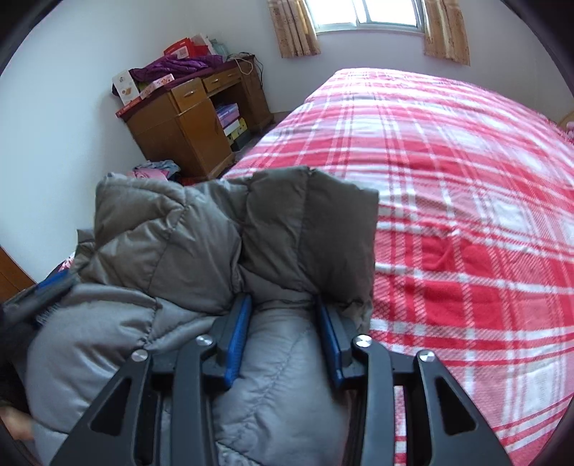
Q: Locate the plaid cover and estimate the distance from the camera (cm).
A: (x=466, y=214), 13.9 cm
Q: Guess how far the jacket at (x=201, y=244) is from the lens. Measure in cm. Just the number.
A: 12.0
